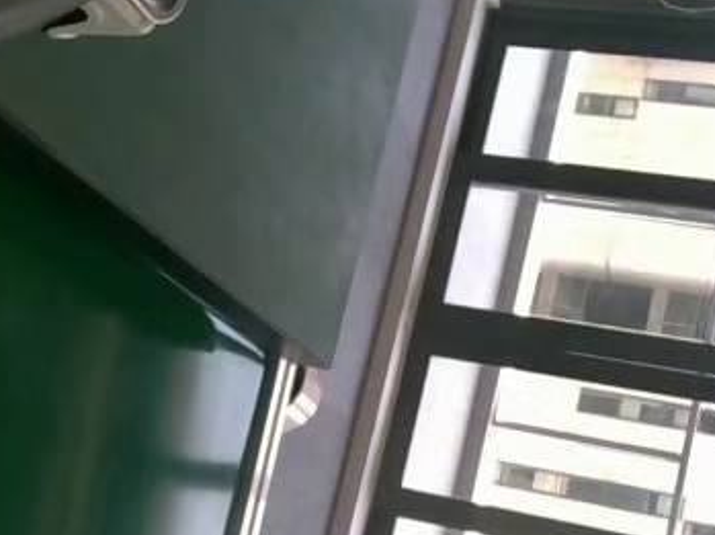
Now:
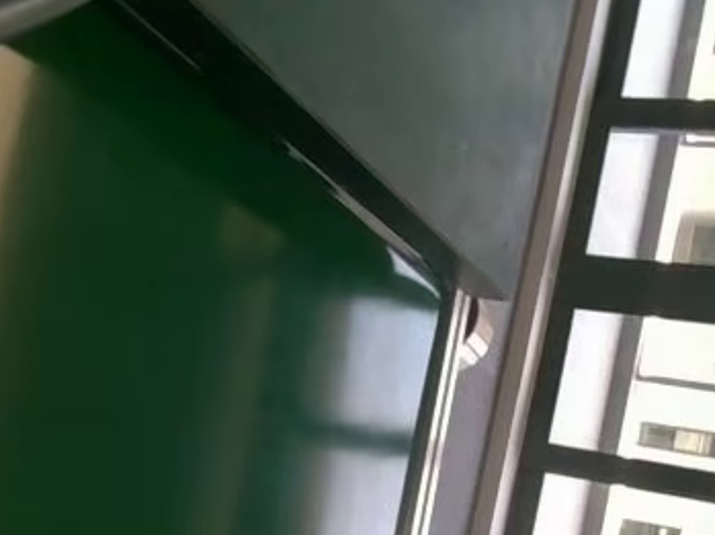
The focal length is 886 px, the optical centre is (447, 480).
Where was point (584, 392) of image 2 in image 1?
[441, 434]
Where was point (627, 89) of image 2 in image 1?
[488, 146]
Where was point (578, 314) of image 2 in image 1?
[434, 361]
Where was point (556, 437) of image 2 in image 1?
[409, 481]
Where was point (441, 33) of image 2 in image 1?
[257, 110]
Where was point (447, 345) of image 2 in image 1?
[270, 409]
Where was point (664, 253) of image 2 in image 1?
[523, 302]
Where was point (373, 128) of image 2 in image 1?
[176, 205]
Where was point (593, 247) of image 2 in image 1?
[451, 295]
